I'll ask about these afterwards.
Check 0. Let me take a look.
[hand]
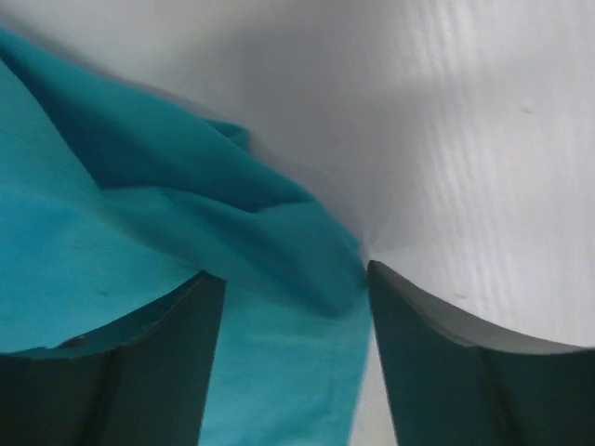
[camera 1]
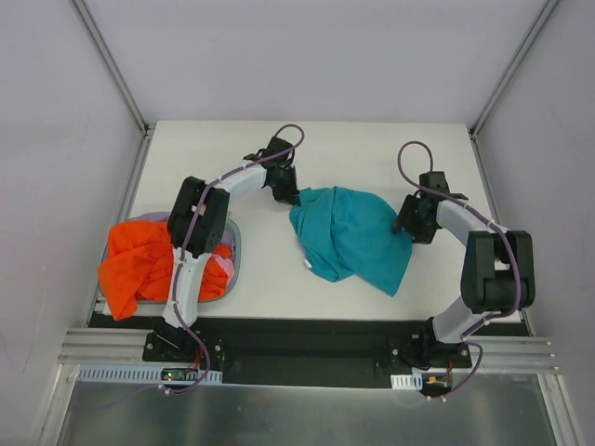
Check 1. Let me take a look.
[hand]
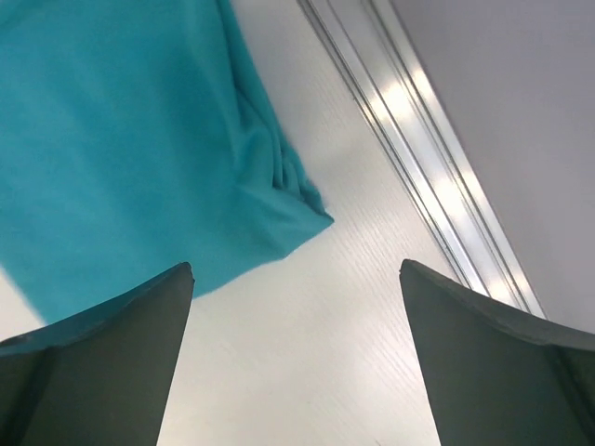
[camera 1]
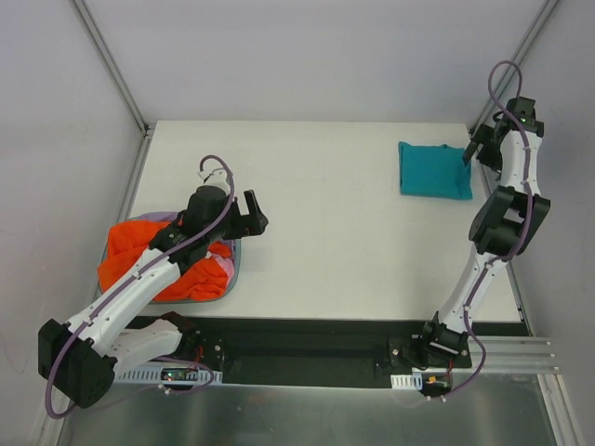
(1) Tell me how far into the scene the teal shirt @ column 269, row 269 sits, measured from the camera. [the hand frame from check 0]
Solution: About 142 mm
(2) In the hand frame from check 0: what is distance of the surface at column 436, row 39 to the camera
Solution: About 124 mm
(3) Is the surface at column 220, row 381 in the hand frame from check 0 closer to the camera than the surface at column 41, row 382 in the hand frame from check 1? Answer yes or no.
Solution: No
